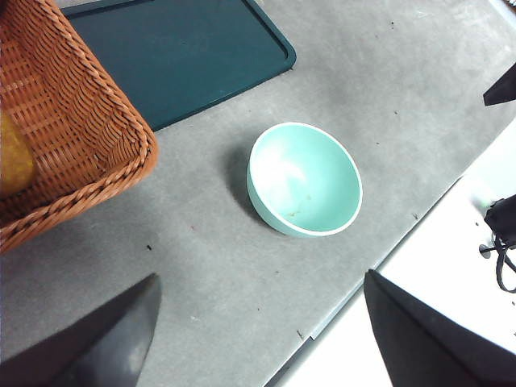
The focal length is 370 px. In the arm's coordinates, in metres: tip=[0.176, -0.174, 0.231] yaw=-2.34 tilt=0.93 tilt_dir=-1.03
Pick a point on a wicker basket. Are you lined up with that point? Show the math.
Wicker basket: at (73, 137)
Going straight down, the gripper lands at: (181, 355)
Error right in the picture ≈ -0.117 m
Error up in the picture ≈ 0.172 m
Picture right, in the arm's axes = (cos(yaw), sin(yaw)) = (cos(-2.34), sin(-2.34)) = (-0.696, -0.718)
Picture up, in the arm's axes = (-sin(yaw), cos(yaw)) = (0.718, -0.696)
Move = error right × picture right + error up × picture up = -0.117 × (-0.696, -0.718) + 0.172 × (0.718, -0.696) = (0.205, -0.036) m
New position = tip + move = (0.176, -0.174) + (0.205, -0.036) = (0.381, -0.210) m
Length of the move = √(0.205² + (-0.036)²) = 0.208 m
Lined up (within 0.02 m)? 0.208 ≥ 0.02, so no
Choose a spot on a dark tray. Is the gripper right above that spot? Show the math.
Dark tray: at (178, 56)
Going straight down, the gripper lands at: (181, 355)
Error right in the picture ≈ -0.040 m
Error up in the picture ≈ 0.307 m
Picture right, in the arm's axes = (cos(yaw), sin(yaw)) = (cos(-2.34), sin(-2.34)) = (-0.696, -0.718)
Picture up, in the arm's axes = (-sin(yaw), cos(yaw)) = (0.718, -0.696)
Move = error right × picture right + error up × picture up = -0.040 × (-0.696, -0.718) + 0.307 × (0.718, -0.696) = (0.248, -0.185) m
New position = tip + move = (0.176, -0.174) + (0.248, -0.185) = (0.424, -0.359) m
Length of the move = √(0.248² + (-0.185)²) = 0.309 m
Lined up (within 0.02 m)? 0.309 ≥ 0.02, so no
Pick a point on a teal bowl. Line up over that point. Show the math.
Teal bowl: at (305, 180)
Going straight down, the gripper lands at: (181, 355)
Error right in the picture ≈ 0.118 m
Error up in the picture ≈ 0.182 m
Picture right, in the arm's axes = (cos(yaw), sin(yaw)) = (cos(-2.34), sin(-2.34)) = (-0.696, -0.718)
Picture up, in the arm's axes = (-sin(yaw), cos(yaw)) = (0.718, -0.696)
Move = error right × picture right + error up × picture up = 0.118 × (-0.696, -0.718) + 0.182 × (0.718, -0.696) = (0.049, -0.211) m
New position = tip + move = (0.176, -0.174) + (0.049, -0.211) = (0.225, -0.385) m
Length of the move = √(0.049² + (-0.211)²) = 0.217 m
Lined up before moving (within 0.02 m)? 0.217 ≥ 0.02, so no
